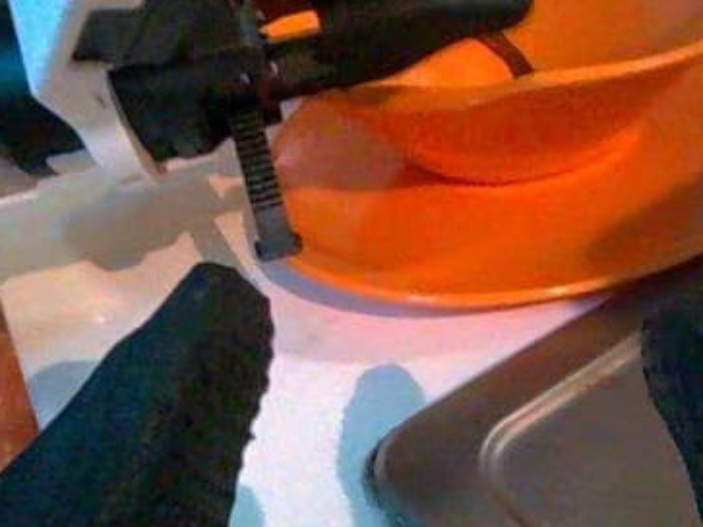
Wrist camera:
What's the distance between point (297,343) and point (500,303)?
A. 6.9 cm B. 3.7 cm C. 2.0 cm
A. 6.9 cm
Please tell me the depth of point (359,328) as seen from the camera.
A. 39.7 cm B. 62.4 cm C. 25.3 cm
C. 25.3 cm
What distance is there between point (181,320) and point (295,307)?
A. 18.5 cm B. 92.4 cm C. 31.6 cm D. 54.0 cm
A. 18.5 cm
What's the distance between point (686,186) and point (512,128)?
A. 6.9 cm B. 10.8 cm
A. 6.9 cm
